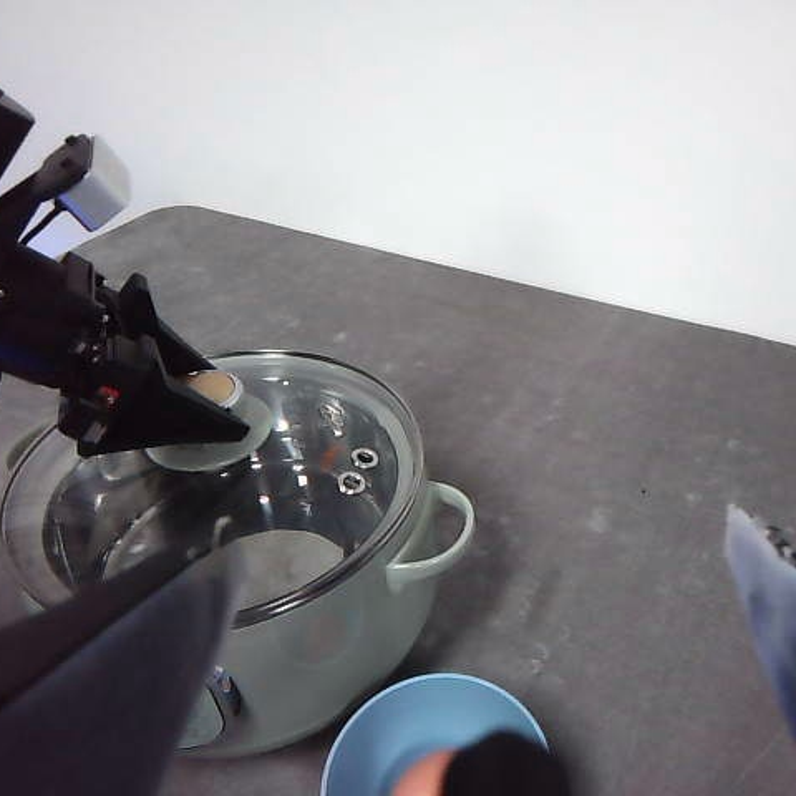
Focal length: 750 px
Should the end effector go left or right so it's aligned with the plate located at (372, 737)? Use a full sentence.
Relative to the end effector, the plate located at (372, 737) falls on the left.

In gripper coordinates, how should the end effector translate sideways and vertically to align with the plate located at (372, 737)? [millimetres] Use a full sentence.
Aligning the claw with the plate located at (372, 737) in the gripper's frame takes 66 millimetres left and 253 millimetres down.

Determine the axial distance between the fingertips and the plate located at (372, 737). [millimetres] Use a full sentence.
Measured along the approach axis, the fingertips are short of the plate located at (372, 737) by 203 millimetres.

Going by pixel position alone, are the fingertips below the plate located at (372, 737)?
No.

